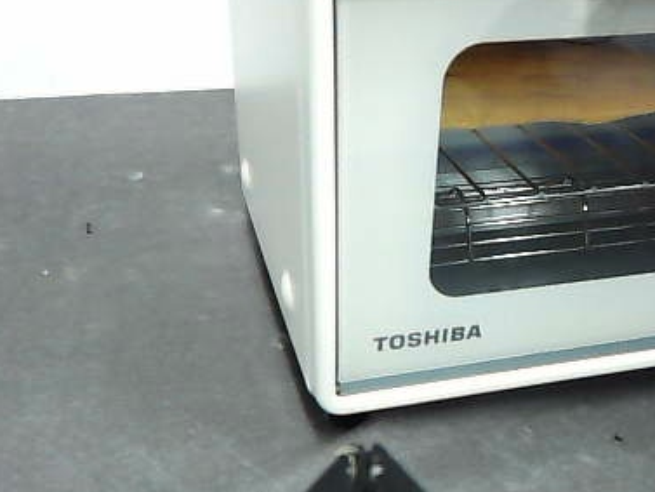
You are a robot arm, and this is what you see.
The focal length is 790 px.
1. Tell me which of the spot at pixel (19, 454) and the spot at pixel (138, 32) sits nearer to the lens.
The spot at pixel (19, 454).
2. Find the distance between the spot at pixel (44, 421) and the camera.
32.3 centimetres.
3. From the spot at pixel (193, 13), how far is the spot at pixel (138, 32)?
4.9 centimetres.
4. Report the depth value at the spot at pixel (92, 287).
41.7 centimetres.
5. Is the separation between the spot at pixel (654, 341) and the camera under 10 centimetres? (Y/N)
N.
